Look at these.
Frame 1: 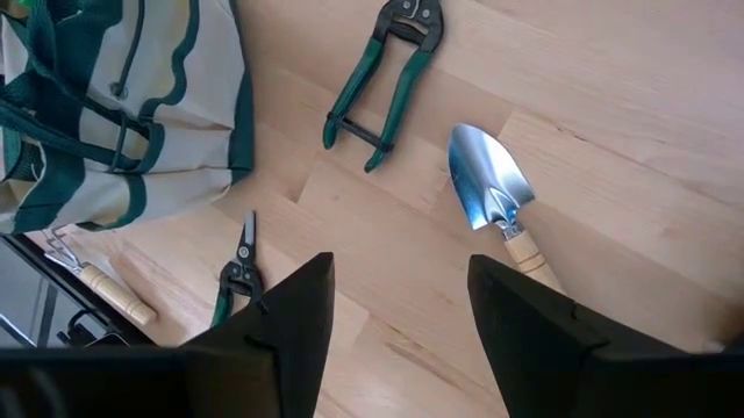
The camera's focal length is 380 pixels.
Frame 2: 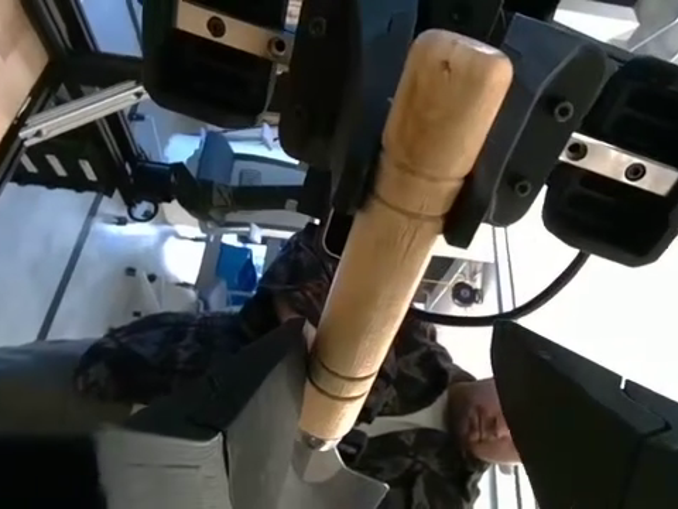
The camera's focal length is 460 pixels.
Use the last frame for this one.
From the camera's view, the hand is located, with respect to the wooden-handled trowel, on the right.
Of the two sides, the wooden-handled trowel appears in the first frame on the right.
